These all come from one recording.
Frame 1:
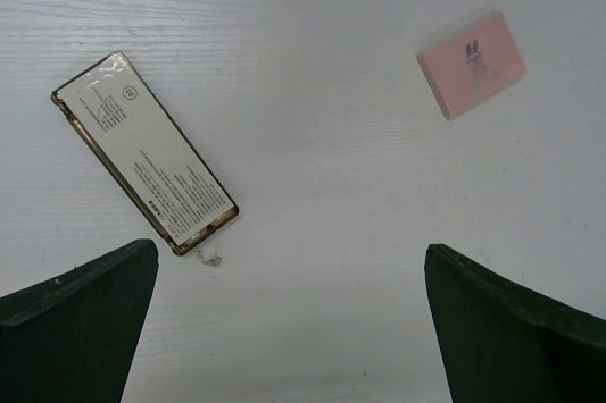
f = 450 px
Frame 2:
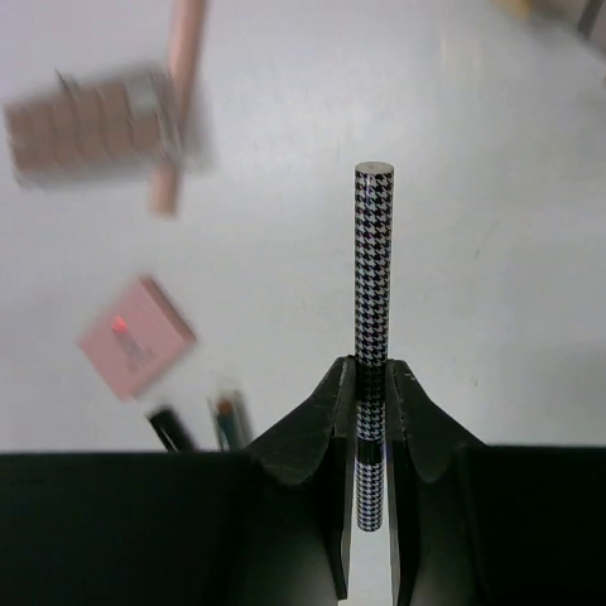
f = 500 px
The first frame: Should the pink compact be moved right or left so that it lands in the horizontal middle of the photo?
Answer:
Left
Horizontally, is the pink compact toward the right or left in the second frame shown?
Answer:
Left
